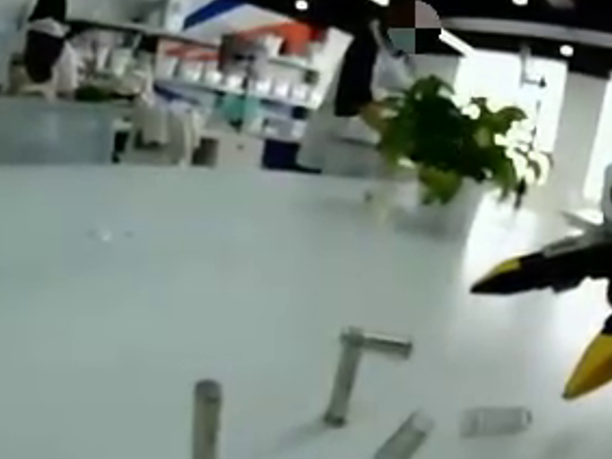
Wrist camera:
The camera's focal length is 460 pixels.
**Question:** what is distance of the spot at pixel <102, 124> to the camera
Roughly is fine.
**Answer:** about 44 in

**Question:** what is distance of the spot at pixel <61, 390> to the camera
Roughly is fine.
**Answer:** about 9 in

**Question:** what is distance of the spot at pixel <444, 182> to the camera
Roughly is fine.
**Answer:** about 35 in

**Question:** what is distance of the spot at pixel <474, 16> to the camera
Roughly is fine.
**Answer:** about 175 in

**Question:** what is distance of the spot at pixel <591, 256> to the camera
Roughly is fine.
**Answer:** about 12 in

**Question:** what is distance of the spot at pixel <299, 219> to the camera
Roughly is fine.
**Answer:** about 32 in

